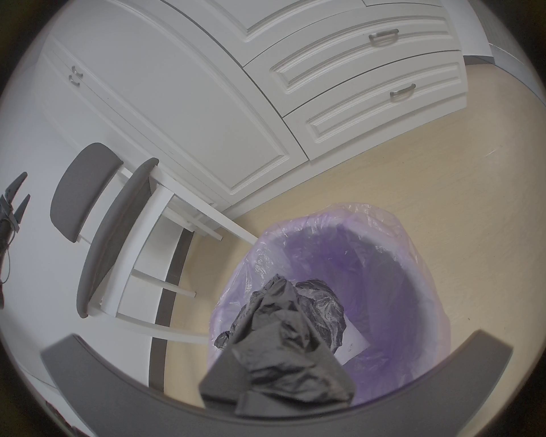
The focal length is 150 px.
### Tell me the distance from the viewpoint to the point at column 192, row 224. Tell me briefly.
The camera sees the point at column 192, row 224 at a depth of 80 centimetres.

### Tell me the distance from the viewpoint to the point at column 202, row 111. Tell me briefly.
The camera sees the point at column 202, row 111 at a depth of 36 centimetres.

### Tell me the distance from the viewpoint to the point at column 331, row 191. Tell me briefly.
The camera sees the point at column 331, row 191 at a depth of 48 centimetres.

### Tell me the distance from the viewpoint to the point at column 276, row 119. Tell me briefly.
The camera sees the point at column 276, row 119 at a depth of 39 centimetres.

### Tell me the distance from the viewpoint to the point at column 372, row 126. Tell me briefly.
The camera sees the point at column 372, row 126 at a depth of 38 centimetres.

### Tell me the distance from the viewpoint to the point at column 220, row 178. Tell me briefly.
The camera sees the point at column 220, row 178 at a depth of 56 centimetres.

